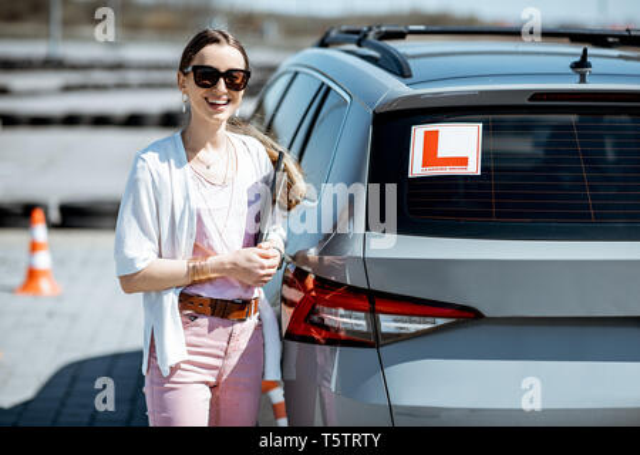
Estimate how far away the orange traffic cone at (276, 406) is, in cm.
279.9
